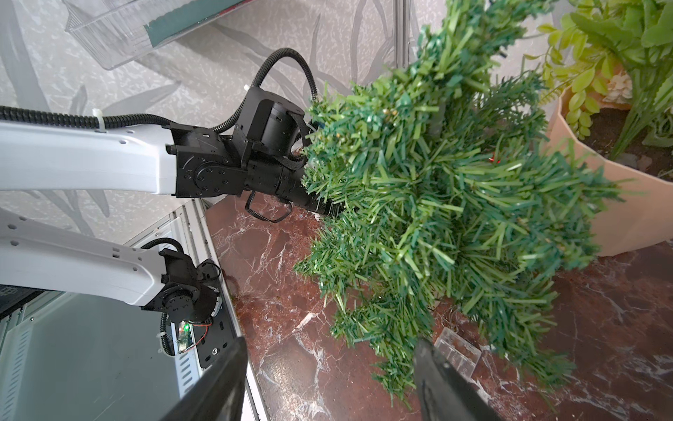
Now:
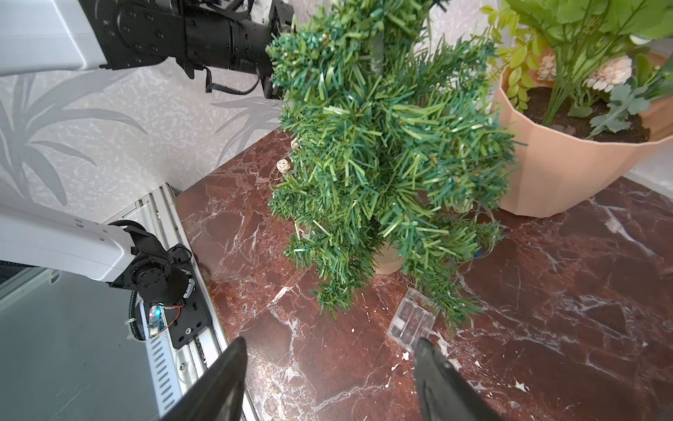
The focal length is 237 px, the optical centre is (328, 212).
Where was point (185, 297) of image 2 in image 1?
[213, 315]
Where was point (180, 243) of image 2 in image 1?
[209, 258]
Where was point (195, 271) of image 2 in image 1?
[223, 289]
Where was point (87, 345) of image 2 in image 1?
[122, 354]
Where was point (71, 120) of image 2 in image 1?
hidden
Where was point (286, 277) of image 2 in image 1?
[312, 302]
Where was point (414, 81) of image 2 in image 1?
[471, 133]
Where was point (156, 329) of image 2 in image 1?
[184, 345]
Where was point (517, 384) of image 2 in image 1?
out of view
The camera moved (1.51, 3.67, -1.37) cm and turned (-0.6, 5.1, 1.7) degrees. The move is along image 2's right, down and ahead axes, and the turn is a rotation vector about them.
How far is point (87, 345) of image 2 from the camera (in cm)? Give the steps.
Same point in image 1: (122, 354)
Lens distortion: small, but non-square pixels can throw off triangulation
Depth by eye ≈ 45.0 cm
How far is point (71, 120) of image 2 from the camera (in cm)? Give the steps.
Same point in image 1: hidden, so can't triangulate
Depth by eye ≈ 47.3 cm
